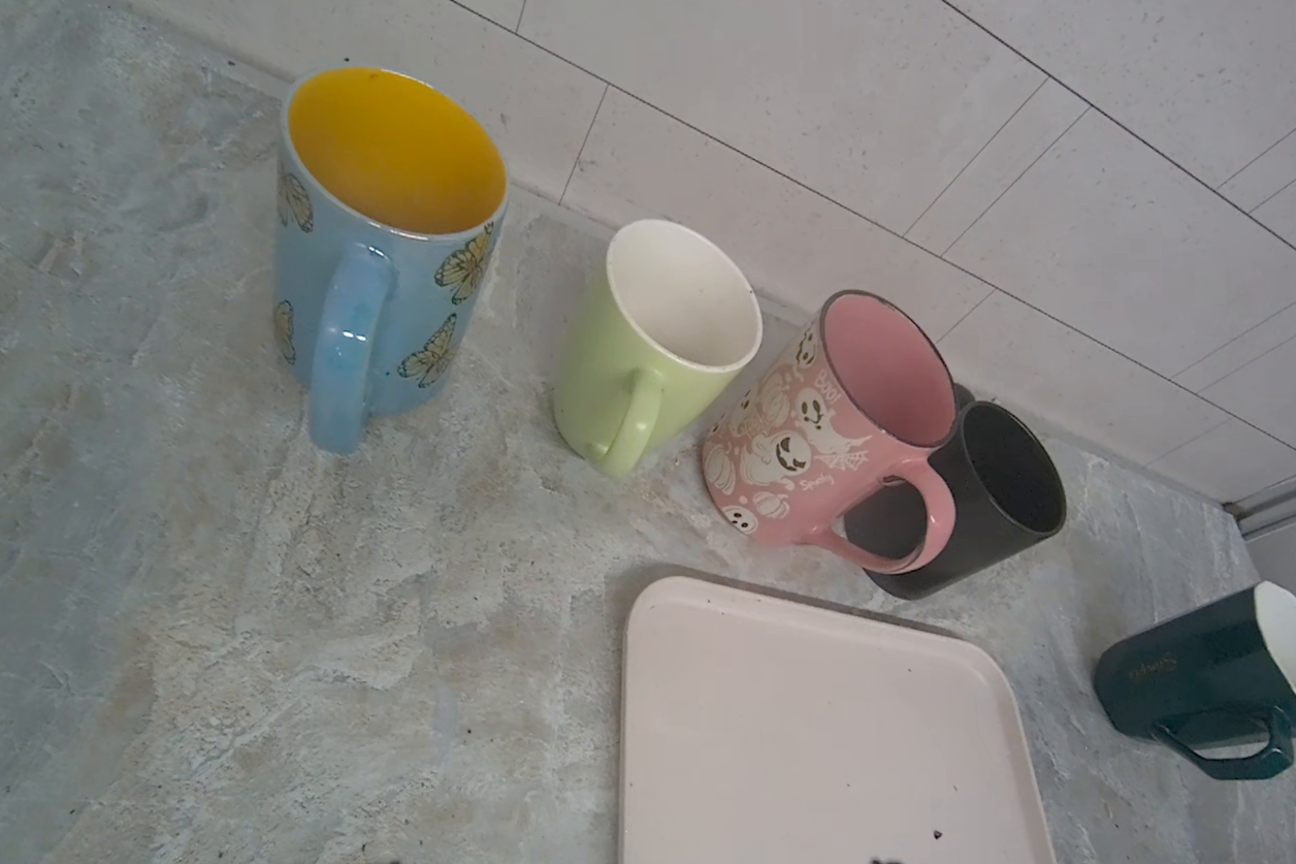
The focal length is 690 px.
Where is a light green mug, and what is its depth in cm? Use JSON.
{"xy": [683, 309], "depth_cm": 35.9}
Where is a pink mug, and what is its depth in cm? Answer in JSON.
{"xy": [842, 424], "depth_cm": 32.6}
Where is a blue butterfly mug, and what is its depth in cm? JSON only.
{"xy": [394, 180], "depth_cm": 30.8}
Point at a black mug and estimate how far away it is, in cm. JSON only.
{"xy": [1013, 464], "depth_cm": 42.0}
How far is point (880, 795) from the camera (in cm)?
37.4
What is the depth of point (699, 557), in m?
0.391
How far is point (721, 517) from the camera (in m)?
0.412
